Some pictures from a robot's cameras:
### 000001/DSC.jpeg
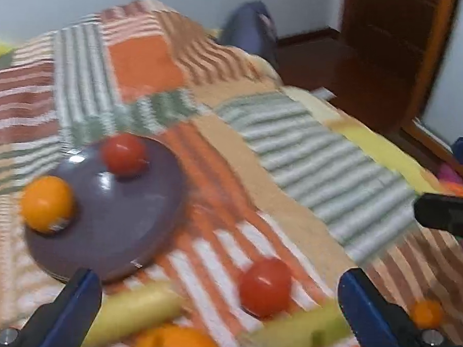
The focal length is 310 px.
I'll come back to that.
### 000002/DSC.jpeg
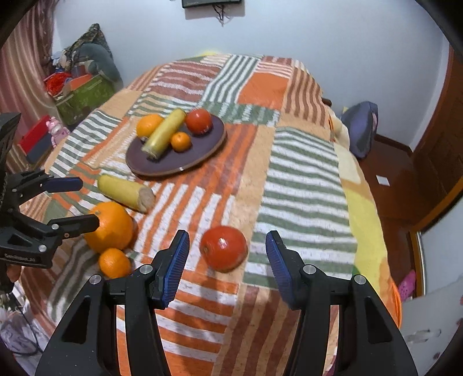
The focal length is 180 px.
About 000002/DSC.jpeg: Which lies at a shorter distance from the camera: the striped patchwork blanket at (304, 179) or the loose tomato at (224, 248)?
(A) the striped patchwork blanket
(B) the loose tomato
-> B
